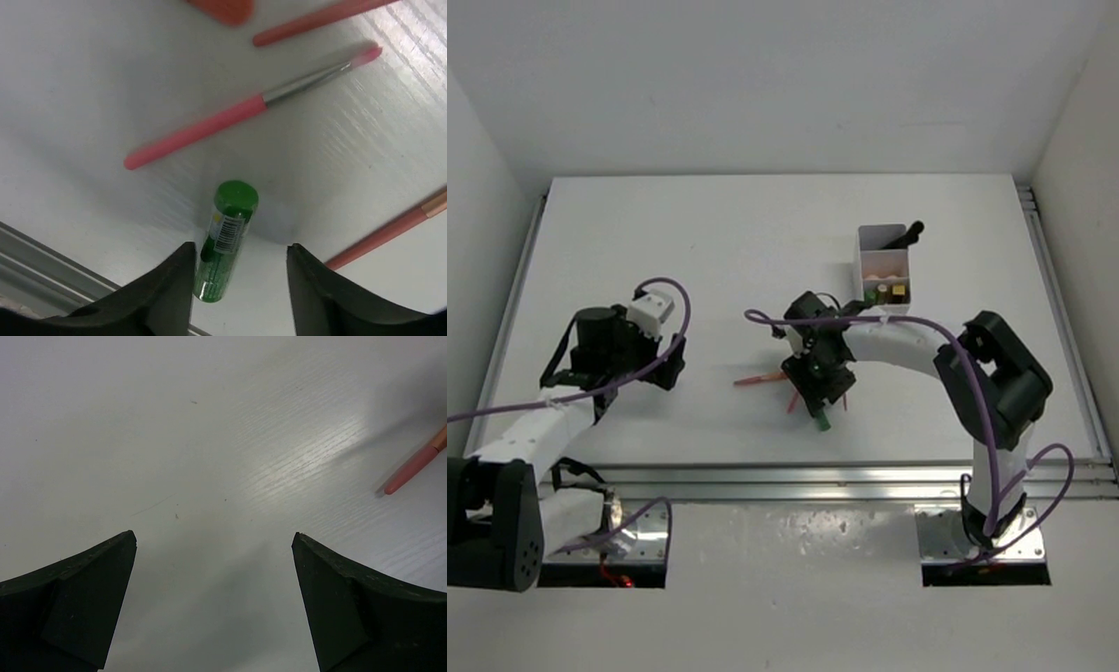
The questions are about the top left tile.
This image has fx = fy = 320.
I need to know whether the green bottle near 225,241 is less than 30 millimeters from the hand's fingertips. yes
